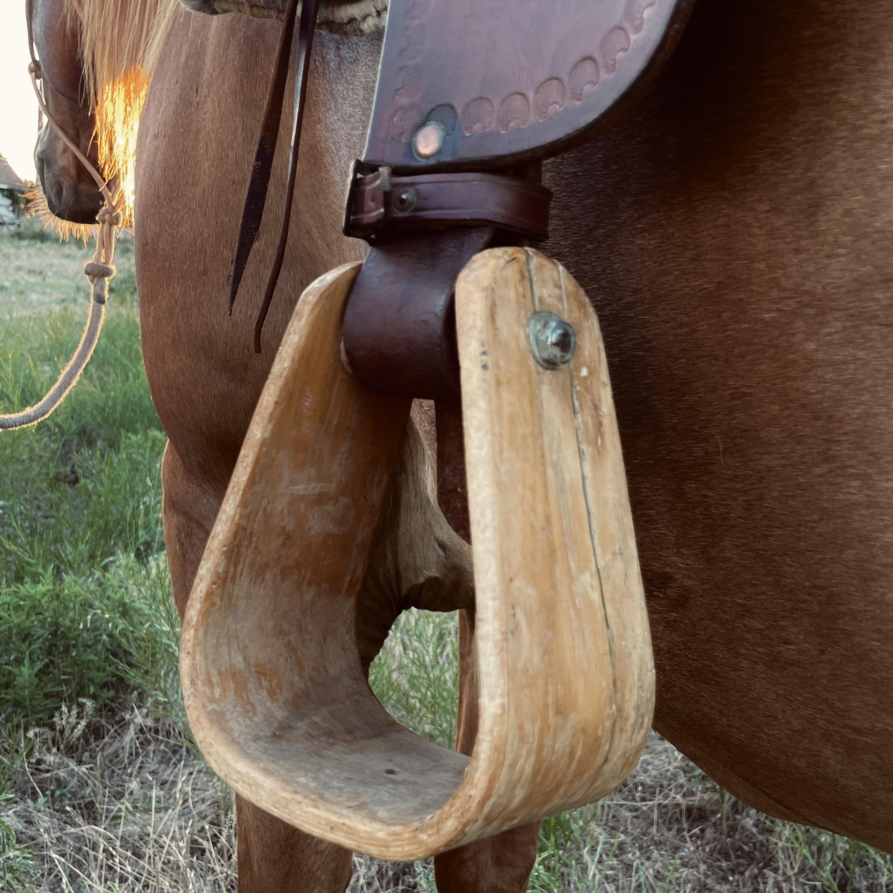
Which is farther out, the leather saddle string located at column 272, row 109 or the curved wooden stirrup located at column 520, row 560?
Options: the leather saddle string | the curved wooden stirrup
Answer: the leather saddle string
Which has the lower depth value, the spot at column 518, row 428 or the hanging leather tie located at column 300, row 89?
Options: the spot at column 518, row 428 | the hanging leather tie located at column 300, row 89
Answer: the spot at column 518, row 428
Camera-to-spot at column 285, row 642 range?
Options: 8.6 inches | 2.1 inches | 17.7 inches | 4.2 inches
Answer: 17.7 inches
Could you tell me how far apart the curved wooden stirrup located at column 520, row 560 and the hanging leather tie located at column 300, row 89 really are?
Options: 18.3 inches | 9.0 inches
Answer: 9.0 inches
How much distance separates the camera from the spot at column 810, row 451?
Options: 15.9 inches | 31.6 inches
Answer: 15.9 inches
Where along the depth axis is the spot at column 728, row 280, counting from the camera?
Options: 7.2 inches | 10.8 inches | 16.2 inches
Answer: 16.2 inches
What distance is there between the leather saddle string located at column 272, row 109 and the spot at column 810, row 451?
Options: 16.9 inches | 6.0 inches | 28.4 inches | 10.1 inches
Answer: 10.1 inches
